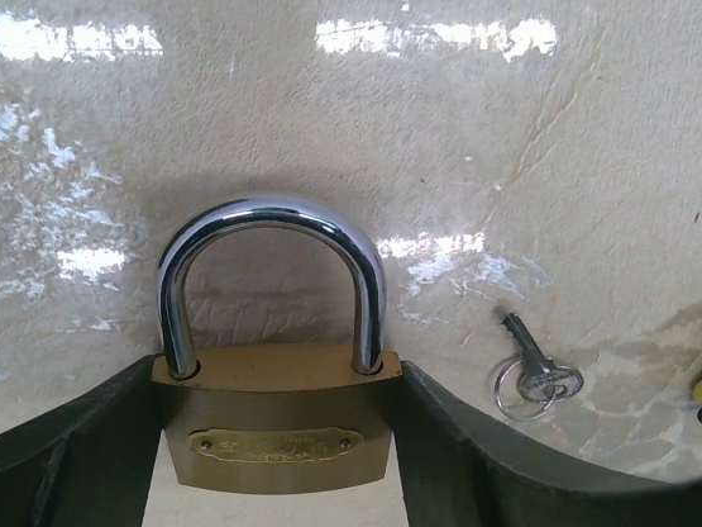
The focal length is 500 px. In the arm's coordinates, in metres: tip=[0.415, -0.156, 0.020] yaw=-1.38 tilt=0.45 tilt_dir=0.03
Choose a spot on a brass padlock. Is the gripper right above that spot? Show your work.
Brass padlock: pixel (278, 422)
Spot straight below the gripper: (278, 369)
Offset right in the picture ≈ -0.001 m
Offset up in the picture ≈ -0.002 m
Picture right, in the arm's axes = (cos(yaw), sin(yaw)) = (cos(-1.38), sin(-1.38)) = (0.190, -0.982)
Picture up, in the arm's axes = (-sin(yaw), cos(yaw)) = (0.982, 0.190)
Move = offset right · picture right + offset up · picture up = -0.001 · (0.190, -0.982) + (-0.002) · (0.982, 0.190) = (-0.002, 0.001) m
Goal = tip + move = (0.415, -0.156) + (-0.002, 0.001) = (0.413, -0.155) m
Length of the move = √((-0.002)² + 0.001²) = 0.002 m
Lined up (within 0.02 m)? 0.002 < 0.02, so yes
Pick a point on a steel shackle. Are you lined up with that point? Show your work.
Steel shackle: pixel (272, 221)
Spot straight below the gripper: (278, 369)
Offset right in the picture ≈ -0.002 m
Offset up in the picture ≈ 0.050 m
Picture right, in the arm's axes = (cos(yaw), sin(yaw)) = (cos(-1.38), sin(-1.38)) = (0.190, -0.982)
Picture up, in the arm's axes = (-sin(yaw), cos(yaw)) = (0.982, 0.190)
Move = offset right · picture right + offset up · picture up = -0.002 · (0.190, -0.982) + 0.050 · (0.982, 0.190) = (0.049, 0.011) m
Goal = tip + move = (0.415, -0.156) + (0.049, 0.011) = (0.464, -0.145) m
Length of the move = √(0.049² + 0.011²) = 0.050 m
Lined up (within 0.02 m)? 0.050 ≥ 0.02, so no
